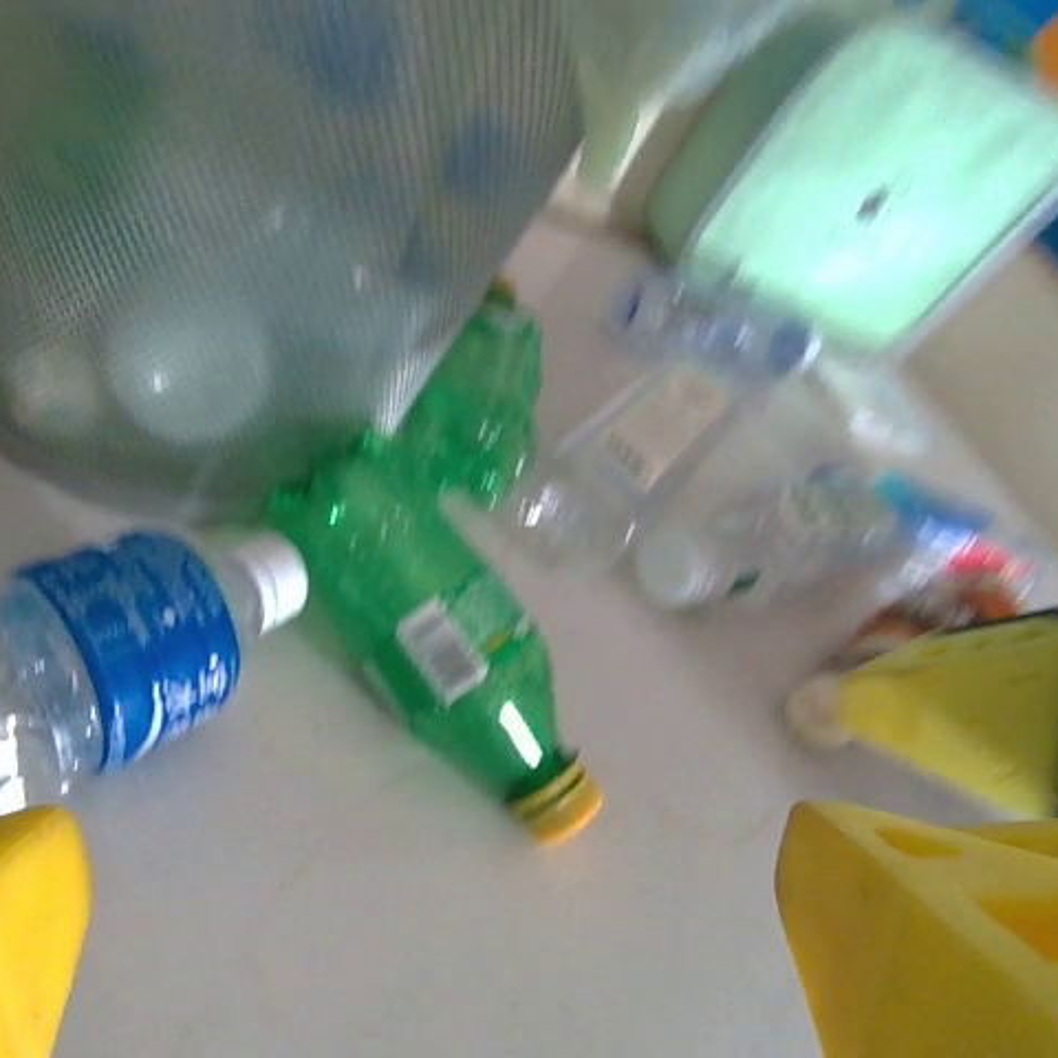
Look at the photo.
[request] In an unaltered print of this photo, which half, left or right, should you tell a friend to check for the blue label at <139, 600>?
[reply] left
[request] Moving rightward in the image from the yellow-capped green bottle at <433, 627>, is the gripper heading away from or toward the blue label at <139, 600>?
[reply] away from
